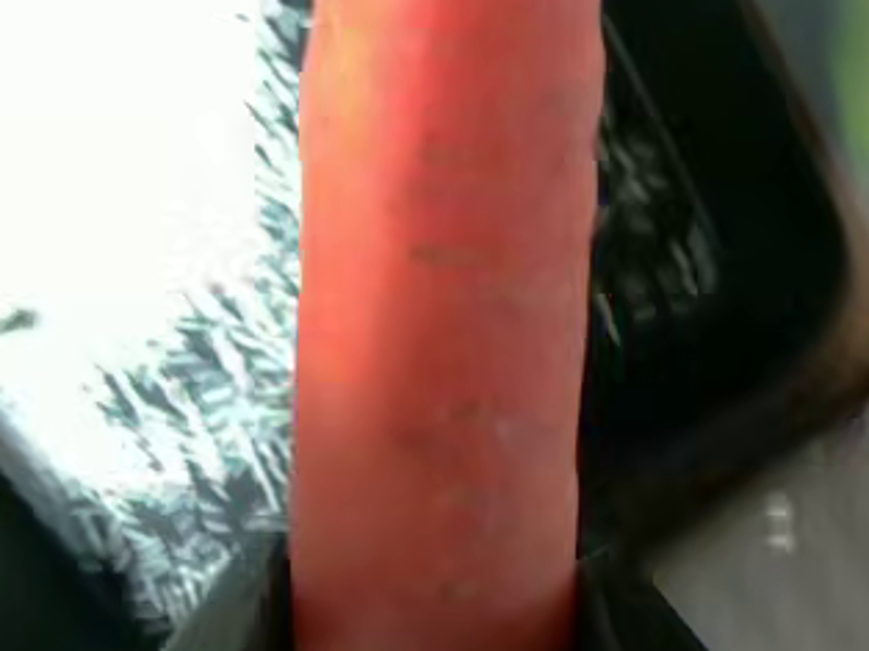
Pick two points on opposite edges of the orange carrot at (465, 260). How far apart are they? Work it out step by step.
True size ~ 2.5 cm
Opposite edges: (303, 256), (588, 264)
Apparent size = sqrt((588 - 303)**2 + (264 - 256)**2) = 285 px
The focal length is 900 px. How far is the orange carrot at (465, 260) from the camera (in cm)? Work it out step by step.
Depth = focal length * true size / apparent size = 900 * 2.5 / 285 = 7.9 cm
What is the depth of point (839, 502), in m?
0.234
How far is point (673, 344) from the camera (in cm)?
21.7
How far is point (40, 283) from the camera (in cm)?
18.7
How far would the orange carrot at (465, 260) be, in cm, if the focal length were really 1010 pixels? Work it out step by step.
Depth = focal length * true size / apparent size = 1010 * 2.5 / 285 = 8.9 cm
